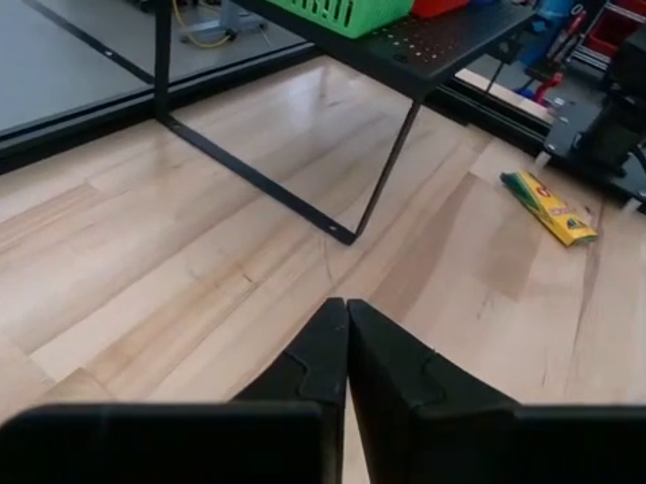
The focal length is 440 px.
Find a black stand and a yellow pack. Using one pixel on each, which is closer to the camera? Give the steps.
Black stand: at (413, 54), depth ≈ 26.2 cm
Yellow pack: at (556, 215), depth ≈ 41.6 cm
Depths: 26.2 < 41.6
Closer: black stand
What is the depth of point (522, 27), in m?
0.413
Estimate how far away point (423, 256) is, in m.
0.346
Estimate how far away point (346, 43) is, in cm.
25.1
